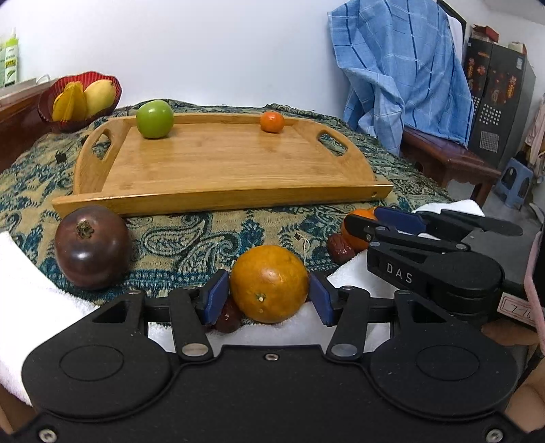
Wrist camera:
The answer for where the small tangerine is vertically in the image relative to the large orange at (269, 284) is up.
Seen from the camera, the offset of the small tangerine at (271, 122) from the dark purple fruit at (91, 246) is 123mm right, 177mm up and 269mm forward.
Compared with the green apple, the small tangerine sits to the right in the photo.
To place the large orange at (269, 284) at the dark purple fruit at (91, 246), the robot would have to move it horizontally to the left in the image.
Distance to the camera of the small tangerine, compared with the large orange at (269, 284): farther.
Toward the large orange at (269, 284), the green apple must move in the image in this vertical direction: down.
